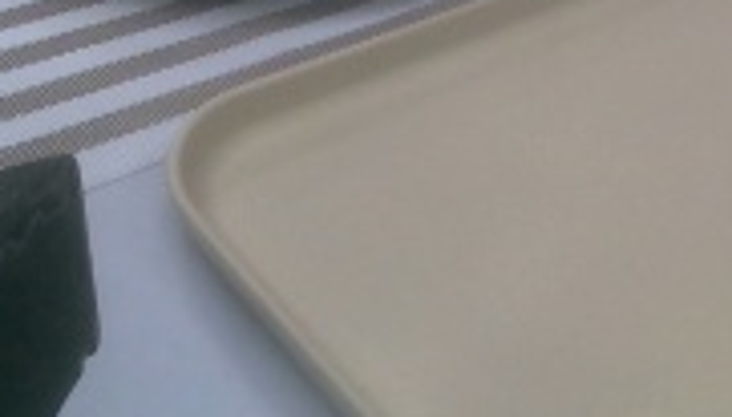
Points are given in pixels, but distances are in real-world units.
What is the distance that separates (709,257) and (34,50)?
19.6cm

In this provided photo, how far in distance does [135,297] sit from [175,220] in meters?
0.03

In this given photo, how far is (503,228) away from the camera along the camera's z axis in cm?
21.2

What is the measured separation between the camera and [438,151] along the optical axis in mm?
232

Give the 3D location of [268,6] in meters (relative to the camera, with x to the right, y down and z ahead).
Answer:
(-0.032, -0.067, 0.286)

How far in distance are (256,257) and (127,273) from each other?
0.03 meters

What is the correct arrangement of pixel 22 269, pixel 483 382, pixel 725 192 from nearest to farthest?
pixel 22 269
pixel 483 382
pixel 725 192

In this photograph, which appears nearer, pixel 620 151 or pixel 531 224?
pixel 531 224

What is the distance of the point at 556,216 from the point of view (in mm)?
216

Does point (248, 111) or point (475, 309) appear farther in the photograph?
point (248, 111)

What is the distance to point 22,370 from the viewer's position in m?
0.08

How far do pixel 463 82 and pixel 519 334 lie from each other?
0.09 metres

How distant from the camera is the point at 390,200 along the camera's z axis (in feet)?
0.71

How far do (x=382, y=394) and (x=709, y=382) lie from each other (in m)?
0.07

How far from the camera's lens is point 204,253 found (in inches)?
8.04

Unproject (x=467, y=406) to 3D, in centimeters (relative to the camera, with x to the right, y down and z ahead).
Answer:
(2.0, 3.8, 17.4)

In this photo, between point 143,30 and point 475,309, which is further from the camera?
point 143,30

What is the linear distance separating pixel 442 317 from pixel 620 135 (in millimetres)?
86

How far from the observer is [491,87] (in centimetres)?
25.5

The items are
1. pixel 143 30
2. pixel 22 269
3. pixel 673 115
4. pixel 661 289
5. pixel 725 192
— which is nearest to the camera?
pixel 22 269

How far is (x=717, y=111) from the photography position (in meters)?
0.25

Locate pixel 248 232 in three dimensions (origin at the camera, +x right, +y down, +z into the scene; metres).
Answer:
(-0.027, 0.005, 0.207)

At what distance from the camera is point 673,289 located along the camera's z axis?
20.0cm
